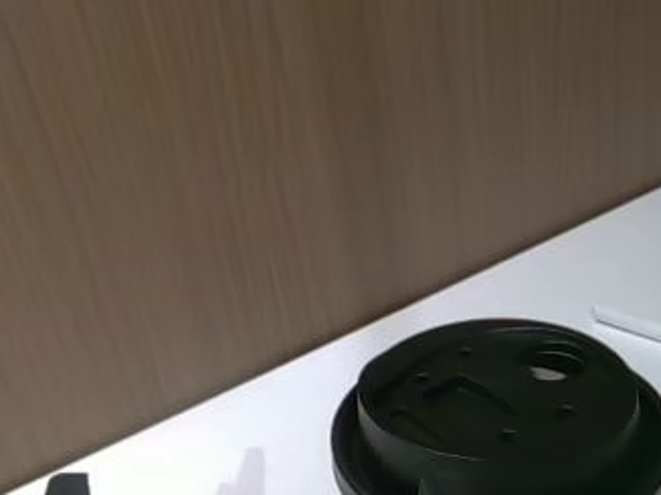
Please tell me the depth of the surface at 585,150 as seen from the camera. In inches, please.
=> 20.7
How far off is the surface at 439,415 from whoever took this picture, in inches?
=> 8.1
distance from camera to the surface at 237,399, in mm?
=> 410
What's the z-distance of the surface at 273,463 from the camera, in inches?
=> 14.2
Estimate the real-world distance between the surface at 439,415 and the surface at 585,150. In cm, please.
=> 35.8
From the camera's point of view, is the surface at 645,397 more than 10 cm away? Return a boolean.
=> true
